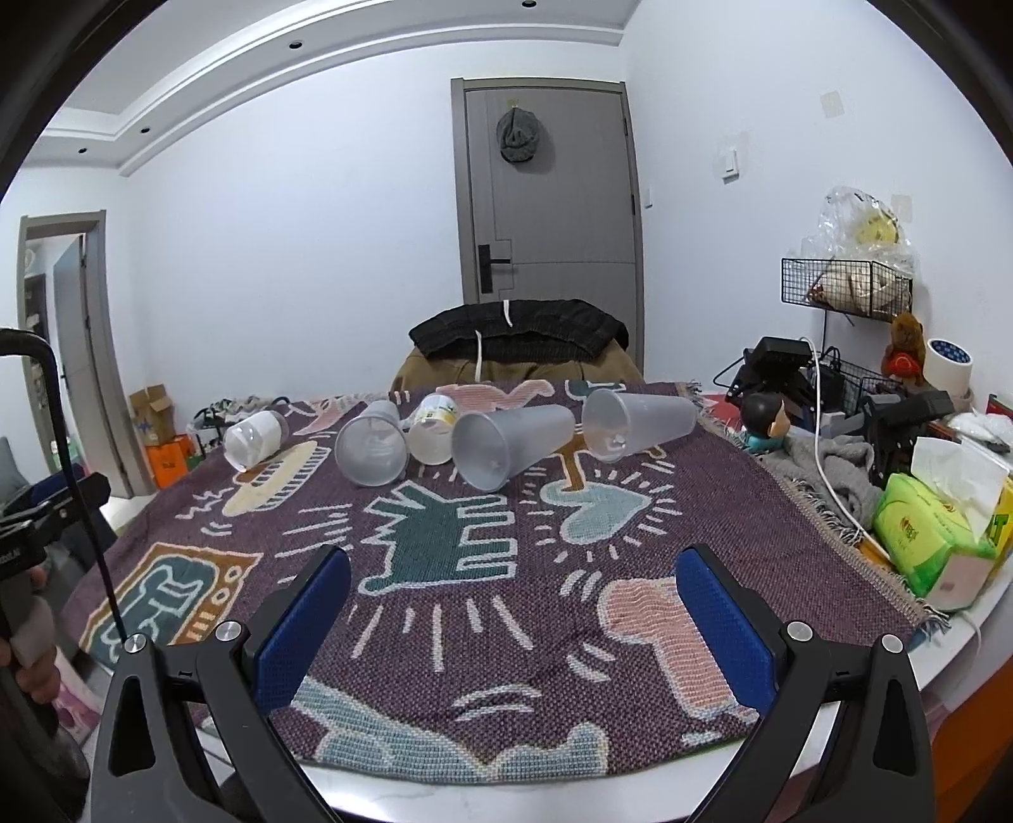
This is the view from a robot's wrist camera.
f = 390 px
* **the frosted cup located at x=494, y=447 real width:** 2.7 in
* **the rug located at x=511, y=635 distance to camera:** 9.2 in
* **the frosted cup located at x=494, y=447 distance to camera:** 15.4 in
* **Euclidean distance the frosted cup located at x=494, y=447 to the rug located at x=511, y=635:** 7.8 in
